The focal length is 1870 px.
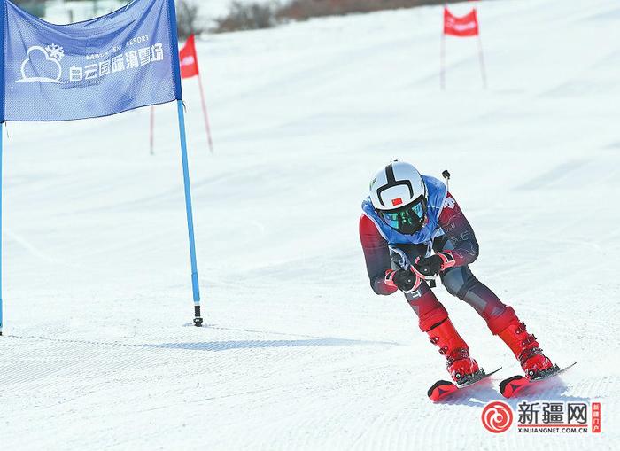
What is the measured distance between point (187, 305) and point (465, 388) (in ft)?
23.8

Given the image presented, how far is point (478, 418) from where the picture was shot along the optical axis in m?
10.0

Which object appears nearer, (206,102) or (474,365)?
(474,365)

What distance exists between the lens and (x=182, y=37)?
77000 mm

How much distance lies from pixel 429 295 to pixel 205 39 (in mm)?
64021

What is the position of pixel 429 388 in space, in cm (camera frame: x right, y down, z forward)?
(72, 99, 1134)

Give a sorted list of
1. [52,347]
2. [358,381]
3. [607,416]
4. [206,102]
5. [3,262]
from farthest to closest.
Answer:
1. [206,102]
2. [3,262]
3. [52,347]
4. [358,381]
5. [607,416]

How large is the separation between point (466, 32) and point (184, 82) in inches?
489

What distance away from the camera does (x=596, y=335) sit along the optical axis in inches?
530

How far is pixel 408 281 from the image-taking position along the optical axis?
10656mm

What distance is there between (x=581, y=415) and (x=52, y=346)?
6048 millimetres

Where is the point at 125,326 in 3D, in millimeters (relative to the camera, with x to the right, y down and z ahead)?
(-1598, 874, 16141)

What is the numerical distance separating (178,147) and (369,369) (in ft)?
94.6

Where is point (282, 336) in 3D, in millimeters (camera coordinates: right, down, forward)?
(-216, 884, 14898)

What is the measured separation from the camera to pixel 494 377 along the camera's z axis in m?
11.6

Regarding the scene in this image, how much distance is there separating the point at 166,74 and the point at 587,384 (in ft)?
20.1

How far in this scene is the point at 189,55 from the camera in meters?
38.9

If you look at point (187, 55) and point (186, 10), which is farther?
point (186, 10)

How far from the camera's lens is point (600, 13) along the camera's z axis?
62781mm

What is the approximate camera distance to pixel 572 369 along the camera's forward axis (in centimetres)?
1155

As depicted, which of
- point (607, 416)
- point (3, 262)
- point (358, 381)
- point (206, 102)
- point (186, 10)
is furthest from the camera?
point (186, 10)

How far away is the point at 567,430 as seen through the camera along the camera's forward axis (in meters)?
9.44
